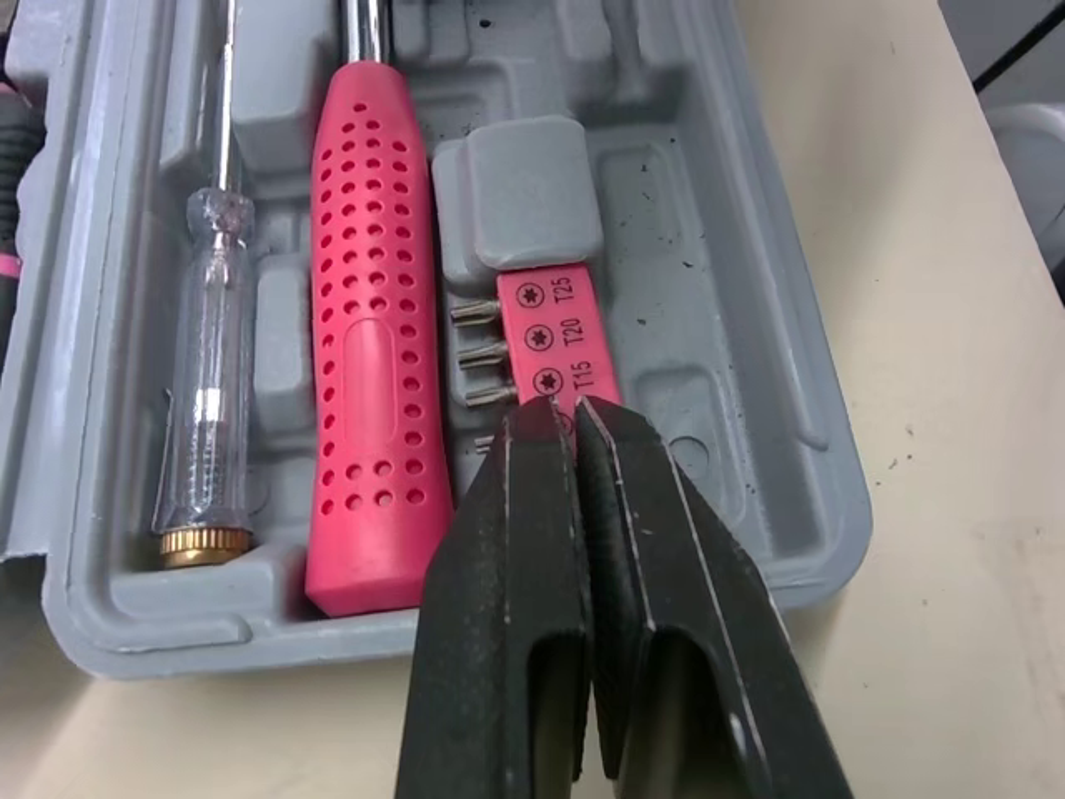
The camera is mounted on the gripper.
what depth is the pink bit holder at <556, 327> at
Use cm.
11.2 cm or so.

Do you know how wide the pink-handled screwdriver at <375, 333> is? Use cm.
2.1 cm, roughly.

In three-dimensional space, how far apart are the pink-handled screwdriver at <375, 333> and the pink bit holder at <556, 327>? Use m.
Around 0.031 m, point to point.

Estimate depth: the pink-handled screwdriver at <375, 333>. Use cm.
11.1 cm.

